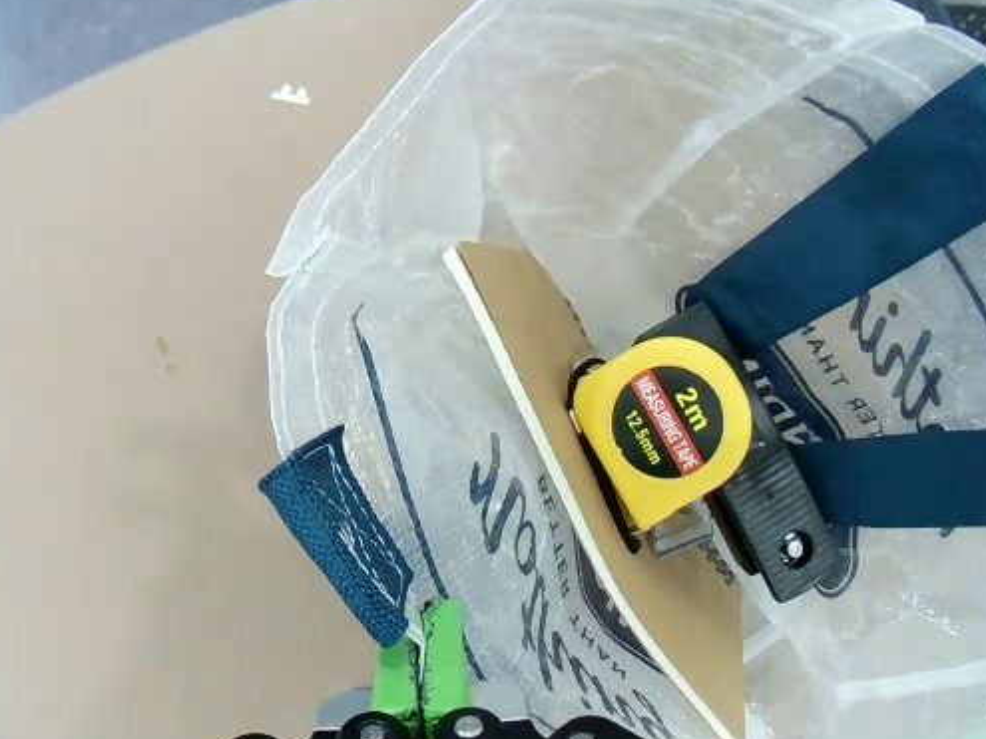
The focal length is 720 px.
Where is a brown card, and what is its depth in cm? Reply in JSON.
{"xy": [706, 638], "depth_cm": 22.5}
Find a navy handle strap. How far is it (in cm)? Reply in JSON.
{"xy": [963, 160], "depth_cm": 12.9}
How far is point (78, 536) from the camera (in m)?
0.338
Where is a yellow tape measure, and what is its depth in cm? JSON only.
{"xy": [662, 413], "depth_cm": 20.8}
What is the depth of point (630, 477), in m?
0.214
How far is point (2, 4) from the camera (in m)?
1.170
